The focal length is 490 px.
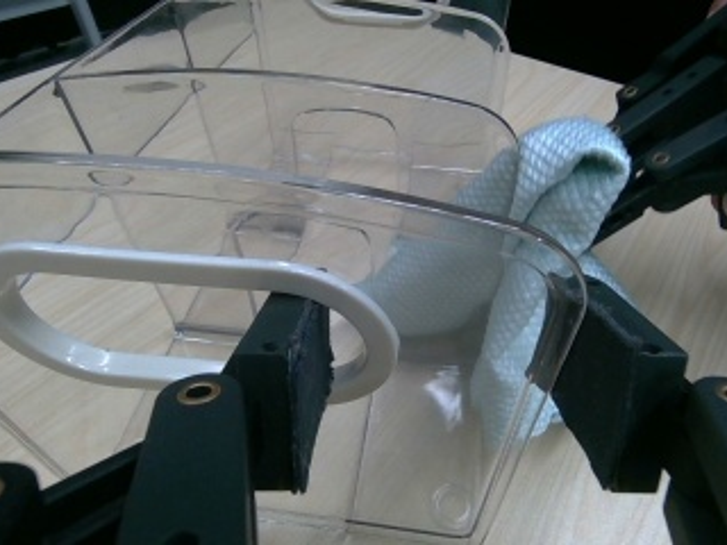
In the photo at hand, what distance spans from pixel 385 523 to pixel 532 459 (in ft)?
0.212

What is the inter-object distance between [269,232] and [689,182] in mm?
133

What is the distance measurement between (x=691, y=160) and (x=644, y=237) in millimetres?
161

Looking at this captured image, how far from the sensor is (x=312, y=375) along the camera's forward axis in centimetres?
8.4

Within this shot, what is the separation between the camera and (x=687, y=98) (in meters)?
0.161

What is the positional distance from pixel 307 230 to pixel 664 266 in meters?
0.259

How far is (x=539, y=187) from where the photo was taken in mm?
134

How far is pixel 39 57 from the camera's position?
2.052 metres

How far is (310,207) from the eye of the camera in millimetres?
78

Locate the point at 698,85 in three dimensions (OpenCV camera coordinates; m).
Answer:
(0.114, -0.064, 0.159)

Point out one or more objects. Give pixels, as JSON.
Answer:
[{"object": "white oval handle cut-out", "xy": [160, 307]}]

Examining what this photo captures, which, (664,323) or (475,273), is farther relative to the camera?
(664,323)

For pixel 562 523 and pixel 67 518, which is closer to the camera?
pixel 67 518

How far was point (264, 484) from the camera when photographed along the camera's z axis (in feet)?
0.255

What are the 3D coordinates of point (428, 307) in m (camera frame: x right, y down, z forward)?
(0.012, 0.007, 0.092)

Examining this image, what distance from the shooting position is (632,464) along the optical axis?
0.241 feet

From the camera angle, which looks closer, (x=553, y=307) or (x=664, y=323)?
(x=553, y=307)

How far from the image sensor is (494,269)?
0.082 metres
